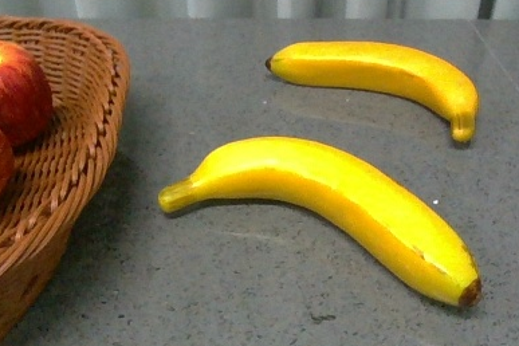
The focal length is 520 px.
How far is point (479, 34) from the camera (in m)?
0.61
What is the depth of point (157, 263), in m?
0.31
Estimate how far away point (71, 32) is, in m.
0.43
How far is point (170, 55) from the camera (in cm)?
54.6
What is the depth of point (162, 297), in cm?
28.5
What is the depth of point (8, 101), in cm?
34.2
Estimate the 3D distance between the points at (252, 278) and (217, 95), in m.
0.22
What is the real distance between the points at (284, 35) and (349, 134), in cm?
22.4
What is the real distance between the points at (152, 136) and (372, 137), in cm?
17.7
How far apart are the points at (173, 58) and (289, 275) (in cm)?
31.5
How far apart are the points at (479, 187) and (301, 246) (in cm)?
14.0
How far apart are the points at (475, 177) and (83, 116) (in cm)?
30.2
